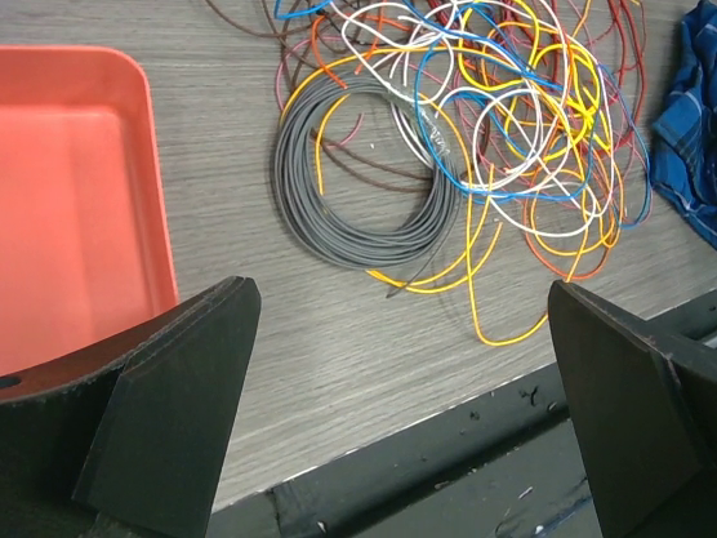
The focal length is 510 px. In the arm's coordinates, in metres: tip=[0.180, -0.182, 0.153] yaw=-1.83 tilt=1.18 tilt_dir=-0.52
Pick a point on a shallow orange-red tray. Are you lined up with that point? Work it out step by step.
Shallow orange-red tray: at (87, 271)
Where the gripper would land if it went straight down: (262, 318)
Error right in the image ~ -0.082 m
Error up in the image ~ 0.019 m
Image right, in the arm's axes = (cos(yaw), sin(yaw)) = (cos(-1.83), sin(-1.83)) = (-0.256, -0.967)
Image up, in the arm's axes = (-sin(yaw), cos(yaw)) = (0.967, -0.256)
Move = error right * image right + error up * image up = -0.082 * (-0.256, -0.967) + 0.019 * (0.967, -0.256) = (0.039, 0.074) m
New position = tip + move = (0.180, -0.182) + (0.039, 0.074) = (0.219, -0.108) m
Distance to move = sqrt(0.039**2 + 0.074**2) = 0.084 m
Lined up (within 0.02 m)? 0.084 >= 0.02, so no
